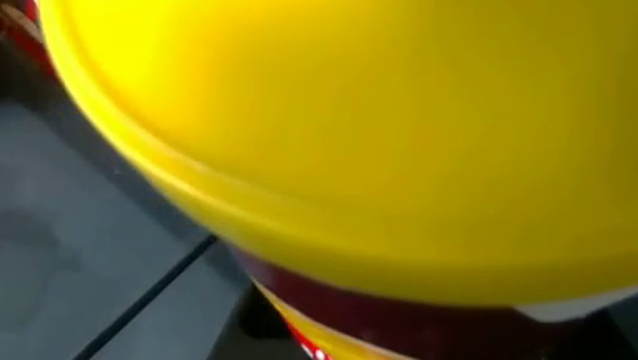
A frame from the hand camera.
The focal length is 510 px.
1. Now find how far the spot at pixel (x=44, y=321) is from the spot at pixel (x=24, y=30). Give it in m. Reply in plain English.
Straight-line distance, the spot at pixel (x=24, y=30) to the spot at pixel (x=44, y=321): 0.196 metres.
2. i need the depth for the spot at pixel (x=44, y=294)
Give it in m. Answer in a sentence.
The camera sees the spot at pixel (x=44, y=294) at a depth of 0.264 metres.
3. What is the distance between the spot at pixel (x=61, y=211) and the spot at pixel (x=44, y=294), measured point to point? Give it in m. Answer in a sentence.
In the real scene, the spot at pixel (x=61, y=211) and the spot at pixel (x=44, y=294) are separated by 0.049 metres, point to point.
